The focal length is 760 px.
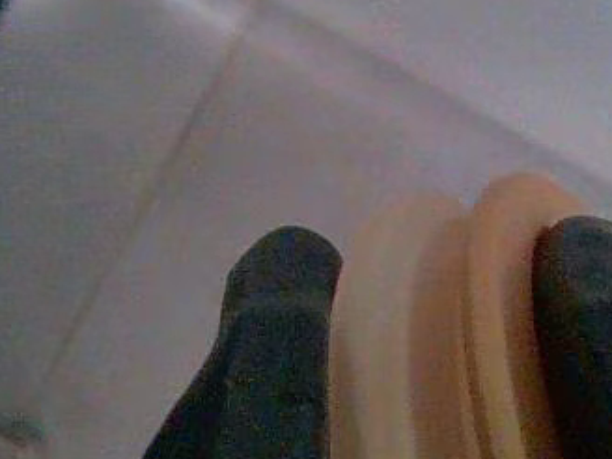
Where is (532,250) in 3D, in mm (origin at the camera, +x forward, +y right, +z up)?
(84, 26, -2)

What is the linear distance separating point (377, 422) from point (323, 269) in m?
0.018

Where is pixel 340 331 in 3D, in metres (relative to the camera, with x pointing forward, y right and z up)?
(0.076, 0.004, -0.010)

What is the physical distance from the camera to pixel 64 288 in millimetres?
683

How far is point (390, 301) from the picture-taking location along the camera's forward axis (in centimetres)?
8.0

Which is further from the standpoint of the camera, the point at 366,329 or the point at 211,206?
the point at 211,206

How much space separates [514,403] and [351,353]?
0.016 metres

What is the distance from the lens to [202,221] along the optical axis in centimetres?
67.4

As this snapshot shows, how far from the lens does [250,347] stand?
0.066 meters

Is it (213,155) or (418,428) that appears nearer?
(418,428)

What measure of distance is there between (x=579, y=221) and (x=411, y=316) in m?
0.022

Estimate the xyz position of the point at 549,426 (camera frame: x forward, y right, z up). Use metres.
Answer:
(0.068, 0.022, -0.018)

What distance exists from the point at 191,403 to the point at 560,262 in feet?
0.128

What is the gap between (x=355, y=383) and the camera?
72mm

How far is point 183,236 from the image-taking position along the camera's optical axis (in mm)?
675

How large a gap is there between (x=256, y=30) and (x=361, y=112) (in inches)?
4.63

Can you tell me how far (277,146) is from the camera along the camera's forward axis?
66.9cm

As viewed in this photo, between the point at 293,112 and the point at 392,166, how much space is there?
0.099 metres

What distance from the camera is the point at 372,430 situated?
0.226 feet

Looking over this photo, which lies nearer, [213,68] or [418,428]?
[418,428]

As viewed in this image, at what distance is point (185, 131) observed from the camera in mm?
678
